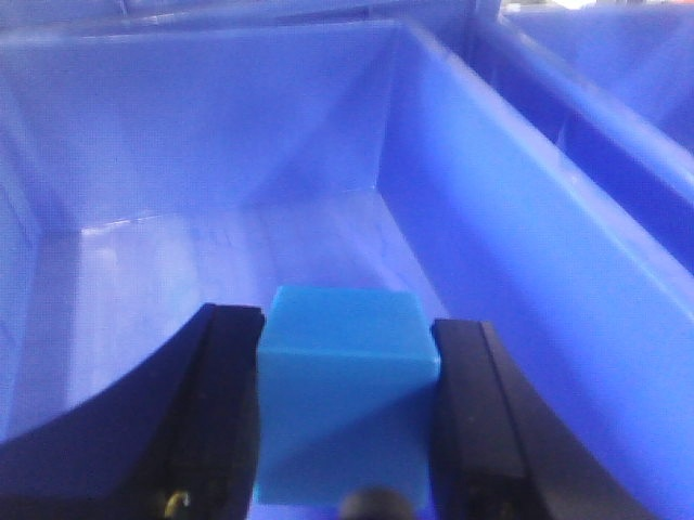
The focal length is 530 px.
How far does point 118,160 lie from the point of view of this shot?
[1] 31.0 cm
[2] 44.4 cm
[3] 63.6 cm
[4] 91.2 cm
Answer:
2
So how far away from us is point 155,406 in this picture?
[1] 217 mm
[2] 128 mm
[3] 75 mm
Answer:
3
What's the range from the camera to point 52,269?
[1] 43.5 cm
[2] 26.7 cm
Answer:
1
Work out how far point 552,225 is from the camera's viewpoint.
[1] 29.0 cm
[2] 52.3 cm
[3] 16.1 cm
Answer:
1
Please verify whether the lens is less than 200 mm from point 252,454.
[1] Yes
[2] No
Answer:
1
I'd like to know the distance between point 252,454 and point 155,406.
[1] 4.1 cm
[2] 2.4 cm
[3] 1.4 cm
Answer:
2
